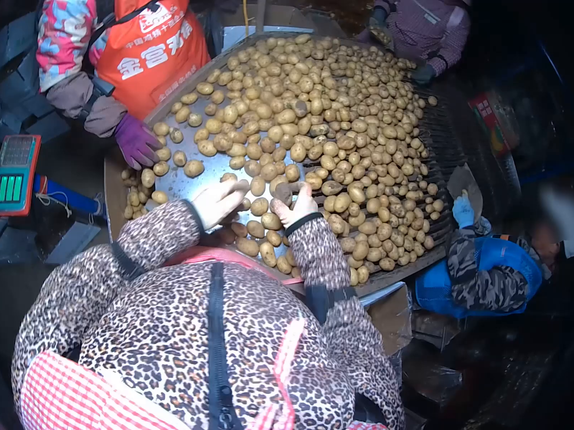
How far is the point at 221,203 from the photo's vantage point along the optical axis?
35.0 centimetres

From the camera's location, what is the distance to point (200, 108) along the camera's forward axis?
0.597 meters

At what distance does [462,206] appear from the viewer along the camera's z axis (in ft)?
1.923

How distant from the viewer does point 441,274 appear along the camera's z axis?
68.8 centimetres

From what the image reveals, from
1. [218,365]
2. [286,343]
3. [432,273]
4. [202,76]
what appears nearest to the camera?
[218,365]

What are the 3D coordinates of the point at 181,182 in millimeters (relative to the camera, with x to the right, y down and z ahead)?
(-283, -89, 546)

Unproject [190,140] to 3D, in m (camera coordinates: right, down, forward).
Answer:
(-0.277, -0.221, 0.575)

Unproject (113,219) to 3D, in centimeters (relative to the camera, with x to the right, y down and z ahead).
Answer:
(-55.6, 1.3, 55.0)

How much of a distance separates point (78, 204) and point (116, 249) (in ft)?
2.420

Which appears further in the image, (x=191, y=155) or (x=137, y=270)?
(x=191, y=155)

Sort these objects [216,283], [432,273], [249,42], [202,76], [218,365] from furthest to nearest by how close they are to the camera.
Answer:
[432,273] → [249,42] → [202,76] → [216,283] → [218,365]

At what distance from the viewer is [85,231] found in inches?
31.49

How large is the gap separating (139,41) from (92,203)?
2.259 feet

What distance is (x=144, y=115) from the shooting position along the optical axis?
52.0 cm

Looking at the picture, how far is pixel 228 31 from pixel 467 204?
110.1 cm

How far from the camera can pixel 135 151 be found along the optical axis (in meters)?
0.428

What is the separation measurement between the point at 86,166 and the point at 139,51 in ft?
2.870

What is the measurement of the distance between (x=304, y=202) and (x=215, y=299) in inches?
9.97

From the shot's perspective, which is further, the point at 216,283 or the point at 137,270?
the point at 137,270

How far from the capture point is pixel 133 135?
407mm

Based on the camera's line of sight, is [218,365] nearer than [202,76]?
Yes

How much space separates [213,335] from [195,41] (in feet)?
2.574

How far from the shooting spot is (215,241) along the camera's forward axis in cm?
51.9
